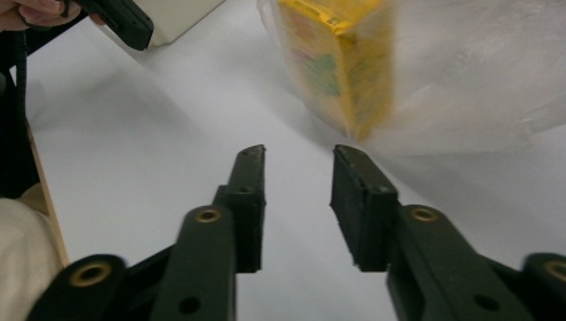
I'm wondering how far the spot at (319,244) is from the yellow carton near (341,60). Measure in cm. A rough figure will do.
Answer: 12 cm
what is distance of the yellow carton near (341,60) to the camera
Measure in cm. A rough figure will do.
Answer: 17 cm
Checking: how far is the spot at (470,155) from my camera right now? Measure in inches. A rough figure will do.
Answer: 8 in
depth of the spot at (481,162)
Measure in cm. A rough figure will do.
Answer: 20 cm
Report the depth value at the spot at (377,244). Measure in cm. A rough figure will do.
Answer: 8 cm
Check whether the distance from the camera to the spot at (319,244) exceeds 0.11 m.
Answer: Yes
